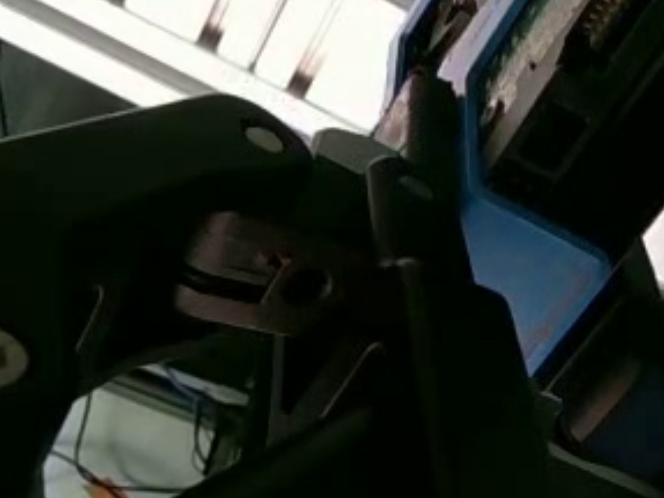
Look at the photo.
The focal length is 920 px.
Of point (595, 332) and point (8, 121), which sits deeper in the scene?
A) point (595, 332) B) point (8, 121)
B
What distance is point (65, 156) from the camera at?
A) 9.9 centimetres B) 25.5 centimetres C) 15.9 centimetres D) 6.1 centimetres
A
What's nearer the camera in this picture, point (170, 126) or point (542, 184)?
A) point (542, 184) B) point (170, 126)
B
